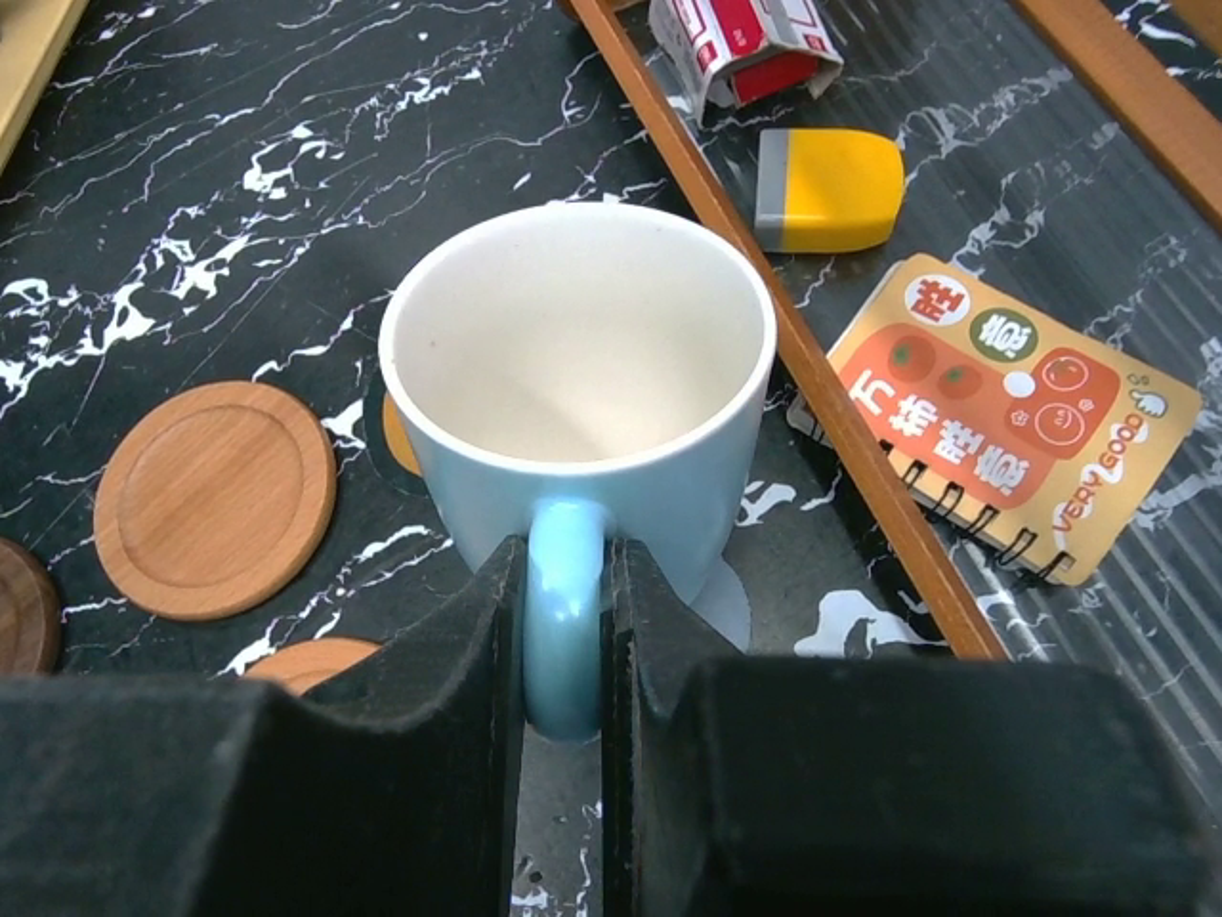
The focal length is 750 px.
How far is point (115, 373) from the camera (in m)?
0.299
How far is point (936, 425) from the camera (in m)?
0.247
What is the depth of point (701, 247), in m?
0.169
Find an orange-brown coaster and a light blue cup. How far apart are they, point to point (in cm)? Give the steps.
Orange-brown coaster: at (218, 488), depth: about 27.1 cm
Light blue cup: at (575, 352), depth: about 19.6 cm
Gap across the image: about 13.8 cm
Depth gap = 27.1 - 19.6 = 7.5 cm
Straight-line distance = sqrt(gap across the image^2 + depth gap^2) = sqrt(13.8^2 + 7.5^2) = 15.7 cm
